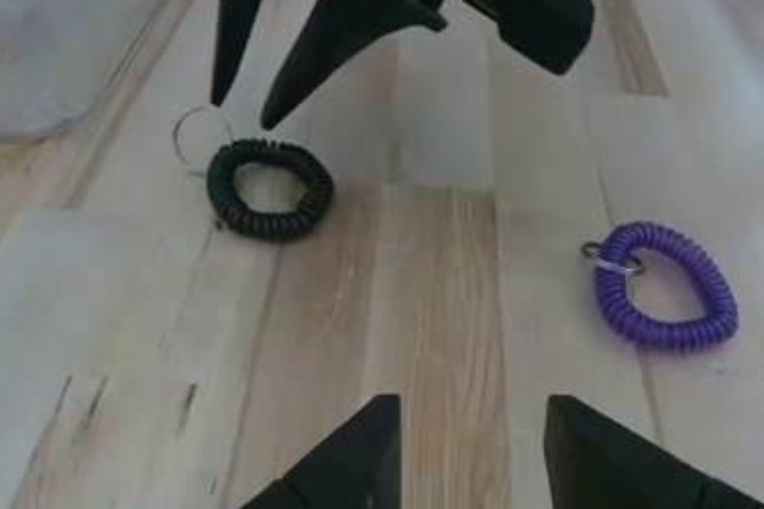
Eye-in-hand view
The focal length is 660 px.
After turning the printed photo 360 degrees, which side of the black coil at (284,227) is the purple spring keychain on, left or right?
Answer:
Right
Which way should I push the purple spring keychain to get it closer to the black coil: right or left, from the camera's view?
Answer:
Left
